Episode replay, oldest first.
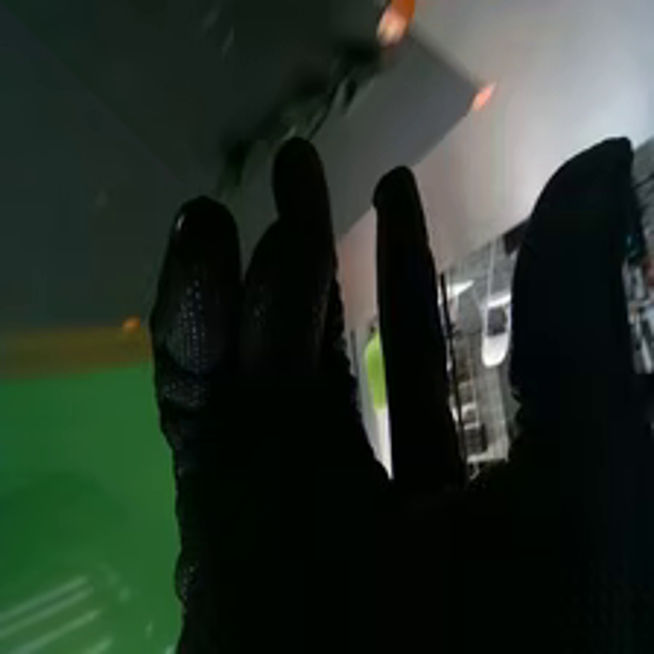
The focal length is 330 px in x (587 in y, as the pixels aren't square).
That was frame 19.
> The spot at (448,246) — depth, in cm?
~33.6 centimeters
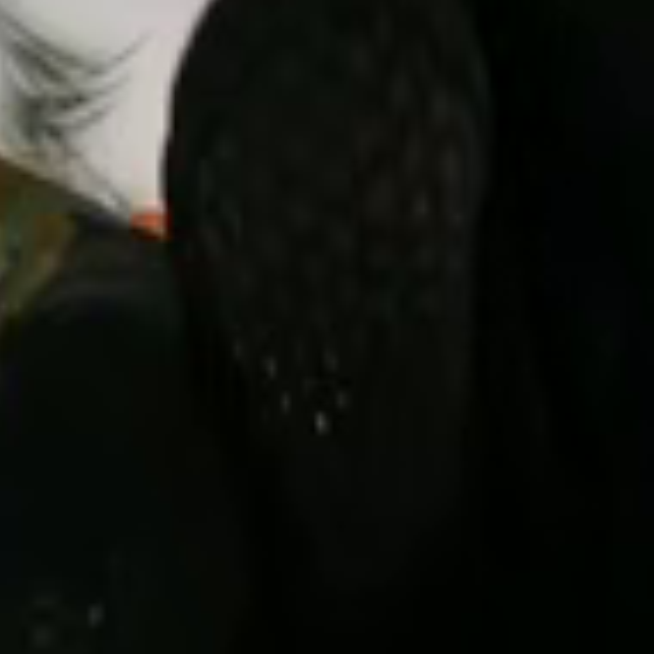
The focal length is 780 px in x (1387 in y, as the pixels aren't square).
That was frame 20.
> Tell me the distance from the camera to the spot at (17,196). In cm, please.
~19.9 centimeters
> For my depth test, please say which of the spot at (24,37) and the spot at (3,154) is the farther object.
the spot at (3,154)
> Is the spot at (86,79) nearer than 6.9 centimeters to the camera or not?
no
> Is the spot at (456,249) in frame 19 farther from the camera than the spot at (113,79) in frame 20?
yes
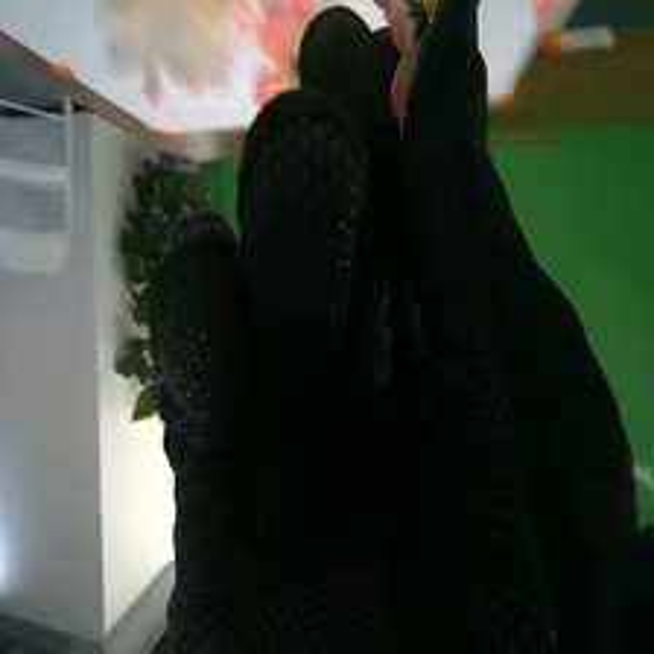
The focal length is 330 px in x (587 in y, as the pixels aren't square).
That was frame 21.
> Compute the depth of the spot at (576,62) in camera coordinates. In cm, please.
~20.6 centimeters
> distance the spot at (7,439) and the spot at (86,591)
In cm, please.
~89.5 centimeters
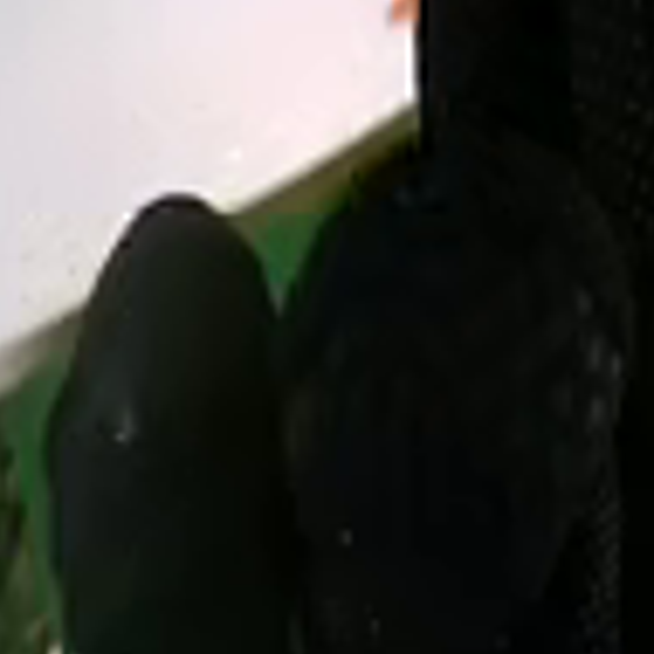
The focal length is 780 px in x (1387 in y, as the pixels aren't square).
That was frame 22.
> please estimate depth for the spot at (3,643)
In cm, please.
~289.4 centimeters
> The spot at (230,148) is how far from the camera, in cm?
~31.1 centimeters
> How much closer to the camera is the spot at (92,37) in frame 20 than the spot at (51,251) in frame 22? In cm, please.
16.4 centimeters
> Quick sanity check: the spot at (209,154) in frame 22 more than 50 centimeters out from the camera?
no
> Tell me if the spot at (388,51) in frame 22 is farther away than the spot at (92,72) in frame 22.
yes
